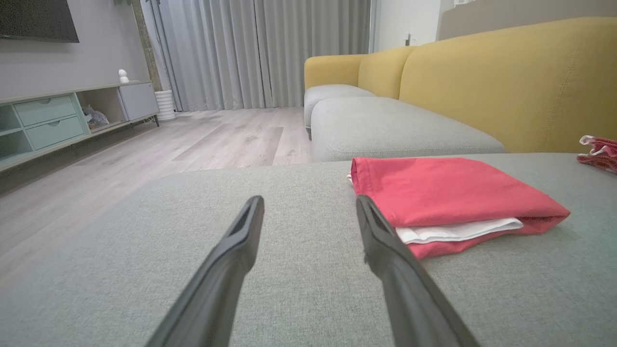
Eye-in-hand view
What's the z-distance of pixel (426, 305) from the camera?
59 mm.

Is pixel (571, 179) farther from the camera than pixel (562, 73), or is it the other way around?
That would be pixel (562, 73).

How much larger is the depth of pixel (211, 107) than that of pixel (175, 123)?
Pixel (211, 107) is 789 mm farther back.

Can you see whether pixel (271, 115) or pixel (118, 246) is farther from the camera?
Pixel (271, 115) is further.

